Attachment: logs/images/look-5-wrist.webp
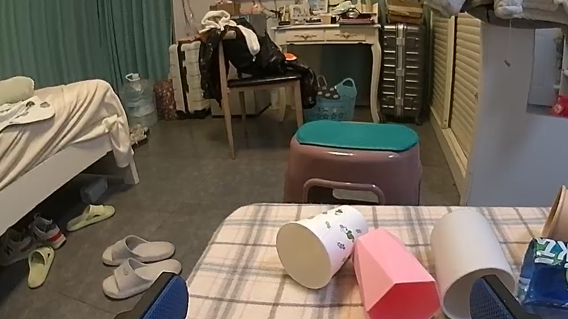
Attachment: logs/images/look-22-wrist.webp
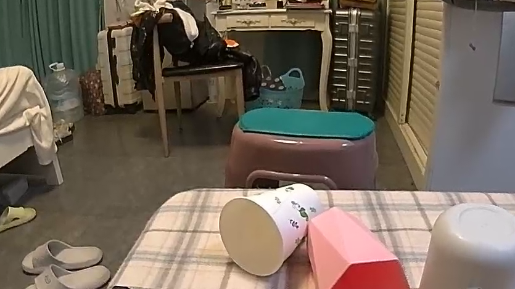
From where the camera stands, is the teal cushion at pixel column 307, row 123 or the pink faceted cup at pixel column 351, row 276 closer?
the pink faceted cup
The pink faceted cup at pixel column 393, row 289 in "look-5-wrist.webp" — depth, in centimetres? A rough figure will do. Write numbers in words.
twenty-six centimetres
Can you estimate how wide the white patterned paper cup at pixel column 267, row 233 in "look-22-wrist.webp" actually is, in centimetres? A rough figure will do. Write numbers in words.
six centimetres
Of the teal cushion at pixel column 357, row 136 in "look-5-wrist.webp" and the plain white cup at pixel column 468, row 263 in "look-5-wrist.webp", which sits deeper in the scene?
the teal cushion
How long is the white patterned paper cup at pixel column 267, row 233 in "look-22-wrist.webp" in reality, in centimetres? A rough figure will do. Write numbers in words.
nine centimetres
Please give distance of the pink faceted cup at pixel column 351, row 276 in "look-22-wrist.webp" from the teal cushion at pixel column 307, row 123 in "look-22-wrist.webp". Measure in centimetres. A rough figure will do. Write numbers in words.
sixty-four centimetres
